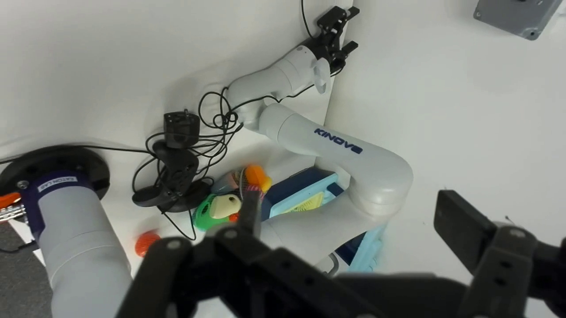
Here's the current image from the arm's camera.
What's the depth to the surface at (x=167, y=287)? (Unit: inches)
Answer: 3.5 in
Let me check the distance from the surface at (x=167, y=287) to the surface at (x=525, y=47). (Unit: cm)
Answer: 68.3 cm
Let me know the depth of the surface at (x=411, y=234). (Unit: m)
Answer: 0.988 m
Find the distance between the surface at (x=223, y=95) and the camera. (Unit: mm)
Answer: 684 mm
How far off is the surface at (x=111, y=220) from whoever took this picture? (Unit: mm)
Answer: 703 mm
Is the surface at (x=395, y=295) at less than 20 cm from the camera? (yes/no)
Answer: yes
